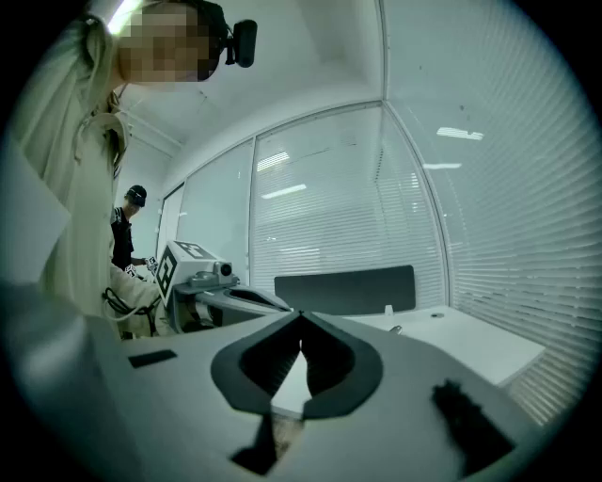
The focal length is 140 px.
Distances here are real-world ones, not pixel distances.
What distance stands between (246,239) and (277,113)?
1.33 m

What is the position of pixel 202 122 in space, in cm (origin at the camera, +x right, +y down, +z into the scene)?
(-167.8, -197.7, 170.4)

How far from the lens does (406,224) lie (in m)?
0.72

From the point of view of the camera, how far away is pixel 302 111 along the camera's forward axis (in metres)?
1.08

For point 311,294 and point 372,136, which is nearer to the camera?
point 311,294

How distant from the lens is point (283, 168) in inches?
40.94

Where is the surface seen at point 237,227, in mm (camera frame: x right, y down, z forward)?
(-512, -97, 1072)

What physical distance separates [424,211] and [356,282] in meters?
0.61

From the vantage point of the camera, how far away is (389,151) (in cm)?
81.7

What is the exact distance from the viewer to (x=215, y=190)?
4.125 feet

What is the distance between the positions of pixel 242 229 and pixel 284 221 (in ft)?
1.18

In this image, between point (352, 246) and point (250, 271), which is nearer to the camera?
point (352, 246)

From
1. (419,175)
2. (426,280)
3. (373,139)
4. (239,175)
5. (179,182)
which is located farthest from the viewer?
(179,182)

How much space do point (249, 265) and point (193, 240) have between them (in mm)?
827

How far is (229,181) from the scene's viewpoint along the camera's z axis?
1.21 m

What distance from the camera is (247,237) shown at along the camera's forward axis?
1008mm

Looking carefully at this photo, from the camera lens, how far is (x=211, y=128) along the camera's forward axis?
161.6 cm

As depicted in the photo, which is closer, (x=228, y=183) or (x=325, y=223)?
(x=325, y=223)

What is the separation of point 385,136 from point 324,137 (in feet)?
1.55

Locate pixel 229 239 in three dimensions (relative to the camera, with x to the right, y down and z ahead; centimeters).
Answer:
(-59.3, 0.0, 108.3)

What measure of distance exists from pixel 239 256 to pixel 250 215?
12.85 inches

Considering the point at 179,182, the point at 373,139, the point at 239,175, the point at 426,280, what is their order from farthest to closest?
the point at 179,182 → the point at 239,175 → the point at 373,139 → the point at 426,280

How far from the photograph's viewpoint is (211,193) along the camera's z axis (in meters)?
1.28
